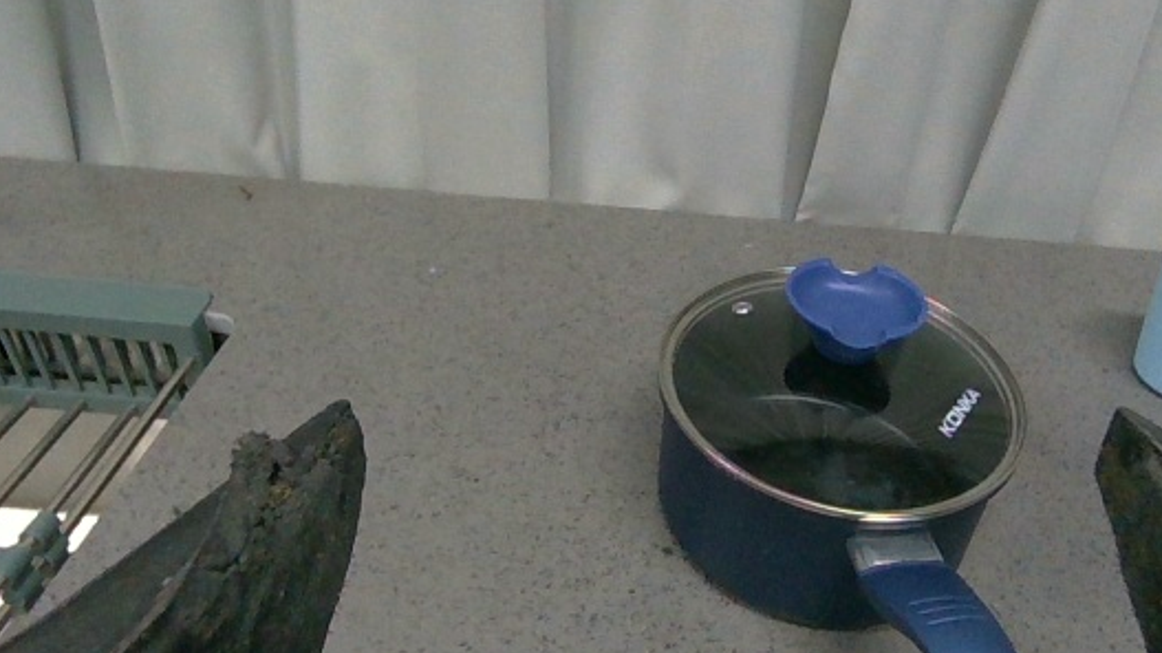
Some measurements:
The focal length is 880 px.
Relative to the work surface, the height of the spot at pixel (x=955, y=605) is 91 millimetres.
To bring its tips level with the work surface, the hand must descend 279 millimetres.
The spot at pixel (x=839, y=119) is 100 millimetres above the work surface.
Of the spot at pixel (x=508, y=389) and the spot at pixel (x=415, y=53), the spot at pixel (x=415, y=53) is higher.
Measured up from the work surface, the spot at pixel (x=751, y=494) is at 81 millimetres.
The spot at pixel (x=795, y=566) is 48 millimetres above the work surface.
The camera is 349 millimetres above the work surface.
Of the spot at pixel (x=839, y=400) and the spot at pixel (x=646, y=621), the spot at pixel (x=646, y=621) is lower.
